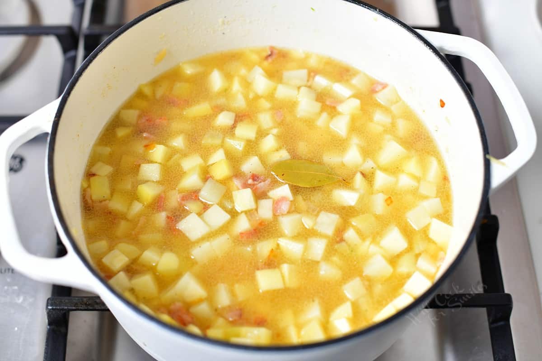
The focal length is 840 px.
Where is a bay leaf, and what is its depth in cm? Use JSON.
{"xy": [303, 173], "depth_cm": 55.0}
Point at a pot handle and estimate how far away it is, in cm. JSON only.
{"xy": [503, 95], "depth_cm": 49.7}
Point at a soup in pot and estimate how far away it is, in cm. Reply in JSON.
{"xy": [265, 198], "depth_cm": 54.2}
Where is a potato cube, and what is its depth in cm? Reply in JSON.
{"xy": [193, 227], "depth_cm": 52.8}
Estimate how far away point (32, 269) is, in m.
0.446
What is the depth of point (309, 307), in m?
0.497
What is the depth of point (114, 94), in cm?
57.6
